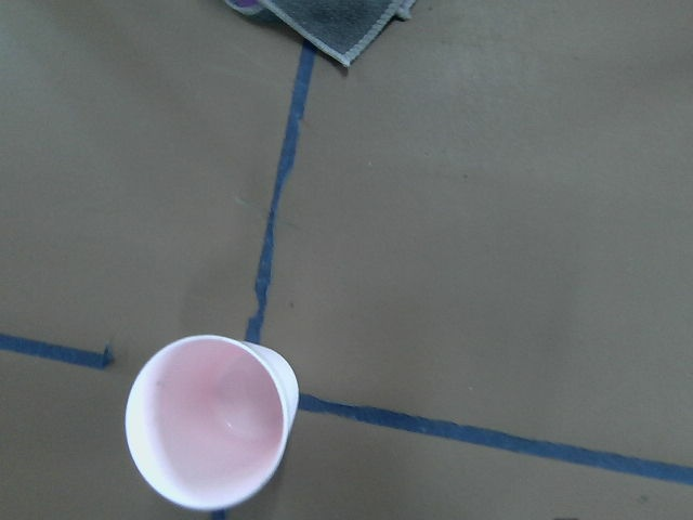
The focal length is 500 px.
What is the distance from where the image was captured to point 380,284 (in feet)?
1.043

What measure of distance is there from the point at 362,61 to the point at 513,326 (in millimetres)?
199

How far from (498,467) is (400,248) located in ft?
0.473

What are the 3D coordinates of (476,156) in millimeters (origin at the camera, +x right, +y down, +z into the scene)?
(83, -66, 322)

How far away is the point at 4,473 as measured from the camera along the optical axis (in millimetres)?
323

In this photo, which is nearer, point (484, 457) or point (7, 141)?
point (484, 457)

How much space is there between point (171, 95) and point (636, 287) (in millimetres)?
326

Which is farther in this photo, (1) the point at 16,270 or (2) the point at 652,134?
(1) the point at 16,270

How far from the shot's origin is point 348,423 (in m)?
0.309

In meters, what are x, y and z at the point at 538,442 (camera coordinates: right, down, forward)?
(0.114, 0.110, 0.299)

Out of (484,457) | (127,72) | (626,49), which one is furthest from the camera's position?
(127,72)

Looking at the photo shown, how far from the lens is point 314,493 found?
0.306 metres

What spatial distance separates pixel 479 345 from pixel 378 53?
0.202 metres

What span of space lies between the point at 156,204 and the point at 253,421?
0.515 feet

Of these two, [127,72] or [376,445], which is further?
[127,72]

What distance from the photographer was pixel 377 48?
0.336m

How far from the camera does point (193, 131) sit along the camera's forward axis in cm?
34.0

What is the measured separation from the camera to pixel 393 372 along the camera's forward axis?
311mm

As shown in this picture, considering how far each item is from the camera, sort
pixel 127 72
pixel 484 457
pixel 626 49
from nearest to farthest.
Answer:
1. pixel 484 457
2. pixel 626 49
3. pixel 127 72

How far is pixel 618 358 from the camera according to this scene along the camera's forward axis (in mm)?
301

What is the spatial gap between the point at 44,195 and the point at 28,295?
69 mm

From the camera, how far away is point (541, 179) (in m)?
0.317

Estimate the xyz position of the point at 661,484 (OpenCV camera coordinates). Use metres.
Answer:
(0.183, 0.132, 0.290)
